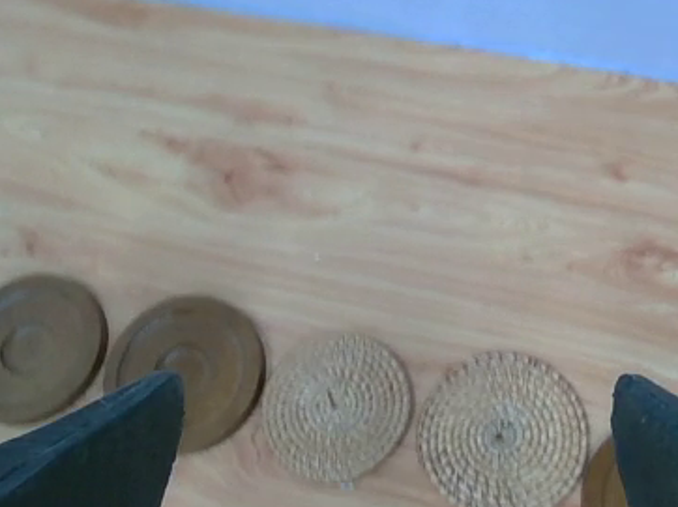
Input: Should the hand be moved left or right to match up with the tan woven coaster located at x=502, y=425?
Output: Right!
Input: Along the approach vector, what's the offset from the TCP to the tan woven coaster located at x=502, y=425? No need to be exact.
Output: About 6 inches, forward only.
